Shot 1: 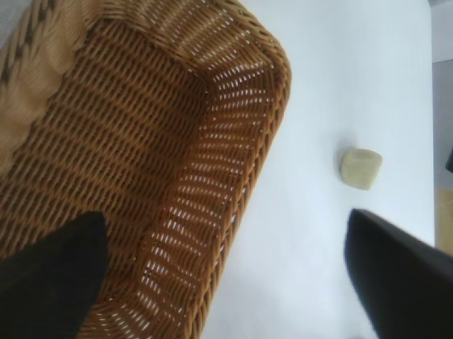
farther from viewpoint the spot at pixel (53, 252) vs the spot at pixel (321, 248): The spot at pixel (321, 248)
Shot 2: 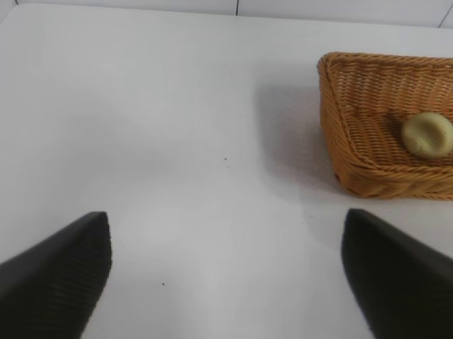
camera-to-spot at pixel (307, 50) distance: 62.1 cm
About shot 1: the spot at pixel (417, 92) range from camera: 67.0 cm
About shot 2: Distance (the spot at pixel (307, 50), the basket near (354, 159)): 31.8 cm
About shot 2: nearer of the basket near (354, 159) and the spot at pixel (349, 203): The basket near (354, 159)
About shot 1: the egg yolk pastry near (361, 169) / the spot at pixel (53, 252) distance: 47.8 cm
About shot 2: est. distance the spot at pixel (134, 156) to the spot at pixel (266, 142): 16.6 cm
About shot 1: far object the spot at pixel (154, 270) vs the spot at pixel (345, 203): The spot at pixel (345, 203)
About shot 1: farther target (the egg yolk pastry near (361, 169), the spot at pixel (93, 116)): The egg yolk pastry near (361, 169)
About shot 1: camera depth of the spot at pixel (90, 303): 11.0 cm
